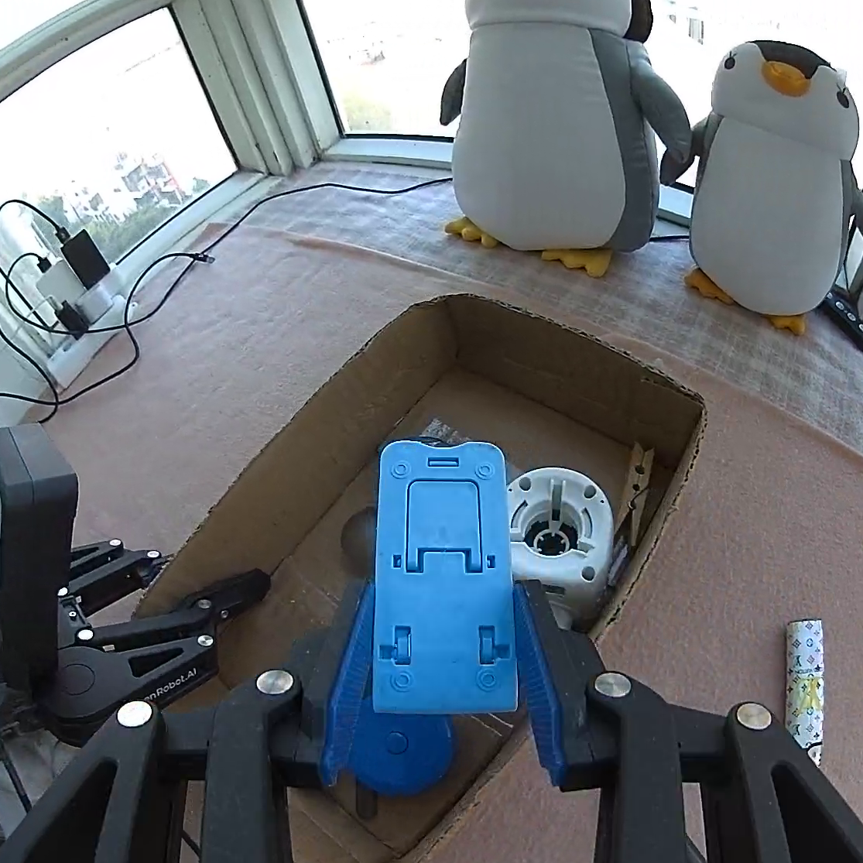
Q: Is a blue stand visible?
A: Yes.
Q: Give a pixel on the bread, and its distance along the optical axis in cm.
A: No bread in view, so I can't say.
